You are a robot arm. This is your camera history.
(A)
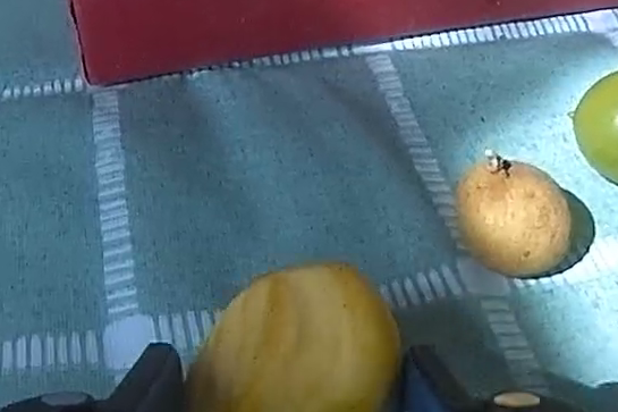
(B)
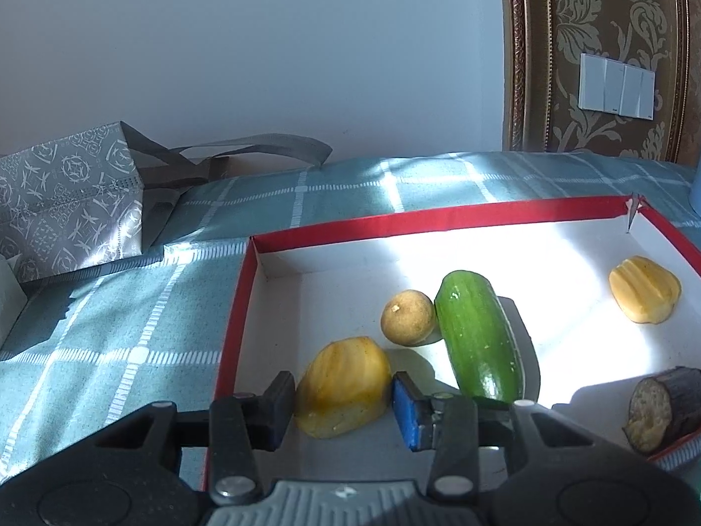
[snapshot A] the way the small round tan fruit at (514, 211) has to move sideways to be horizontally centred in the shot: left.
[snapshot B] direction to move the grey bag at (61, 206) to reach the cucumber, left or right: right
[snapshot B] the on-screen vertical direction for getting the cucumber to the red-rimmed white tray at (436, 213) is up
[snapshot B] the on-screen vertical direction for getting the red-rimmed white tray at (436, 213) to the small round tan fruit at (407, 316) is down
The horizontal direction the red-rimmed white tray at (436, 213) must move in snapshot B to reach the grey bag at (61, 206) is left.
